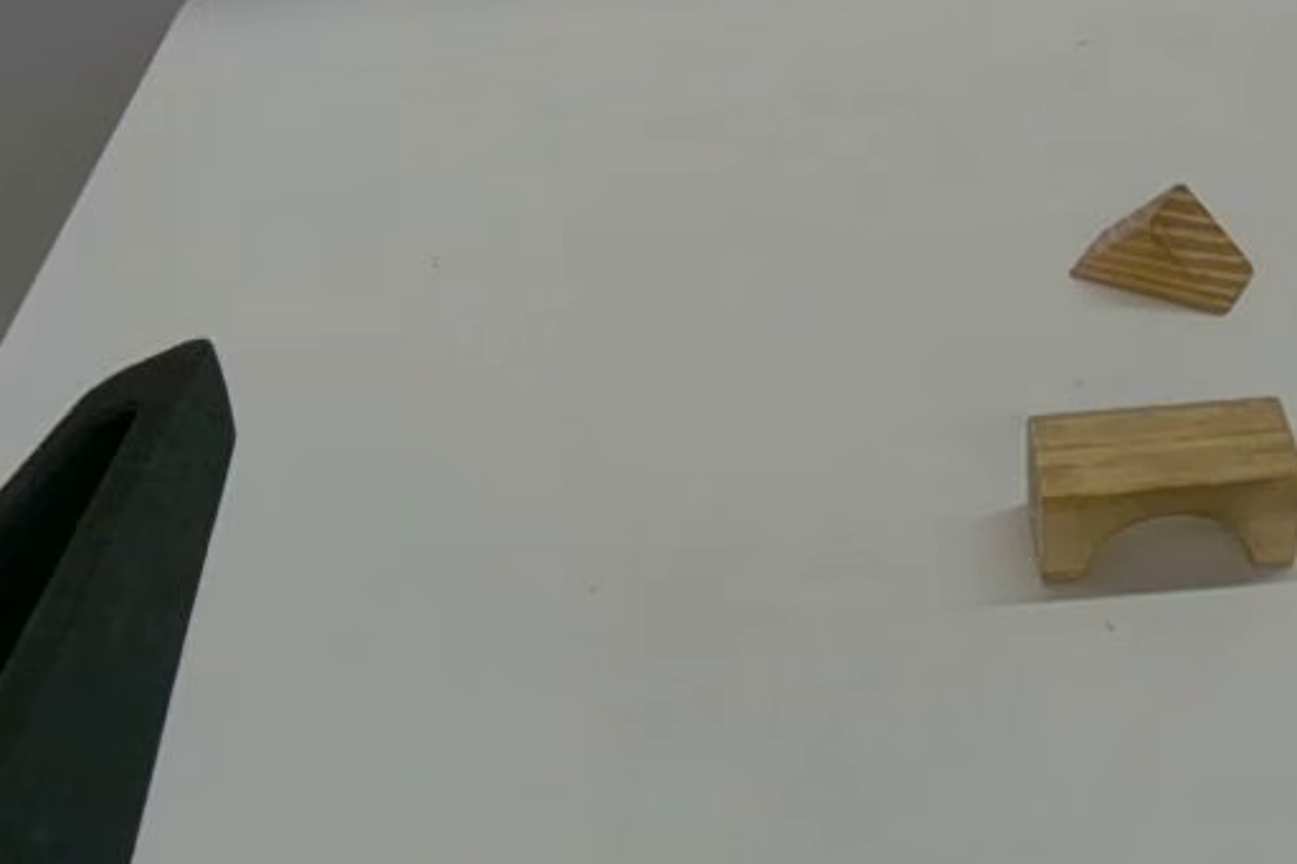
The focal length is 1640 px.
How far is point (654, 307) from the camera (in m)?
0.50
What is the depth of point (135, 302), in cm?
53.3
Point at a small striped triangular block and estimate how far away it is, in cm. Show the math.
Position in the image: (1166, 254)
Edge pixels: (1111, 226), (1250, 264)
Size in the image = sqrt((1250 - 1111)^2 + (264 - 226)^2) = 144 px
True size ≈ 4.1 cm
Distance from the camera = focal length * true size / size in the image = 1640 * 4.1 / 144 = 46.7 cm
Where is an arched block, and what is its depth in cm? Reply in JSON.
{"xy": [1166, 487], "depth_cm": 37.3}
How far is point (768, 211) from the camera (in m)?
0.53
